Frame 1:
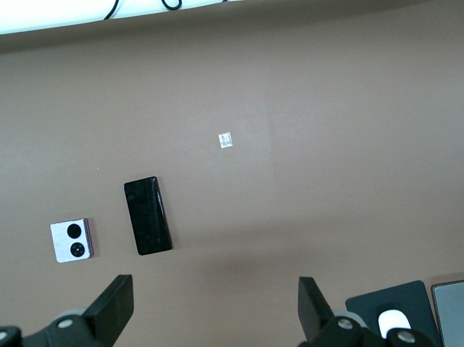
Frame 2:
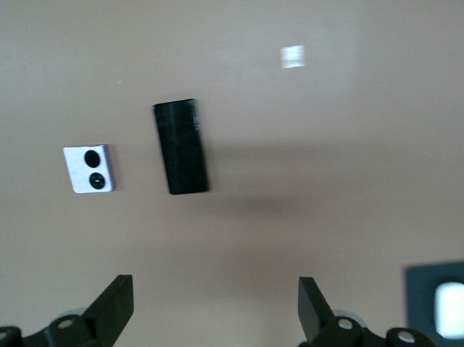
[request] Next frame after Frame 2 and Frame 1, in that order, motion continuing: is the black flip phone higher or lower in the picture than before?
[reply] Lower
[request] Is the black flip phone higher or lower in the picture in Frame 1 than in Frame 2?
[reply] Lower
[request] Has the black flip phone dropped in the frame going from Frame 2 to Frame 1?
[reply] Yes
